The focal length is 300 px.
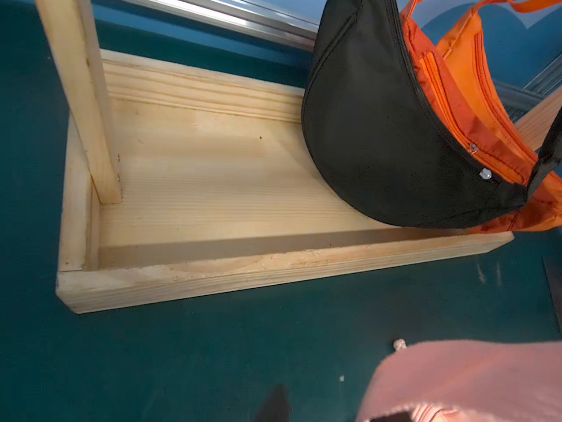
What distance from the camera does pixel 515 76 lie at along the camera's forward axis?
62.8 centimetres

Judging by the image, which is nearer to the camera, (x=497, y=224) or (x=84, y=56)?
(x=84, y=56)

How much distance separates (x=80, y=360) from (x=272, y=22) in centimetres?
40.3

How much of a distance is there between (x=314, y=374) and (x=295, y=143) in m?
0.26

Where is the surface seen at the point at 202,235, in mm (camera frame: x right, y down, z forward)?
(-74, 23, 309)

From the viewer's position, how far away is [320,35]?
0.27 metres

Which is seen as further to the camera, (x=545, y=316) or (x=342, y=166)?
(x=545, y=316)

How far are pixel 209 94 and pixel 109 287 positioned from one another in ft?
0.73

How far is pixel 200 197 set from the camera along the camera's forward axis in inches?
12.82

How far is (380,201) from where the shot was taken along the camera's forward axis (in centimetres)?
35.4

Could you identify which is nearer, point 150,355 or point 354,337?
point 150,355

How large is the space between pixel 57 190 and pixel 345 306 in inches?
11.56

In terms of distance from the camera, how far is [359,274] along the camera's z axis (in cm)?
35.5

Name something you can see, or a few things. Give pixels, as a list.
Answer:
- strap (553, 390)

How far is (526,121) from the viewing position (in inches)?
14.73

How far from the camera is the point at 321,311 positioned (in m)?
0.32

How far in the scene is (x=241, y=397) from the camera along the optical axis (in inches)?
10.52

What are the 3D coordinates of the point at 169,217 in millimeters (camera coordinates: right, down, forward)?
(-103, 7, 307)
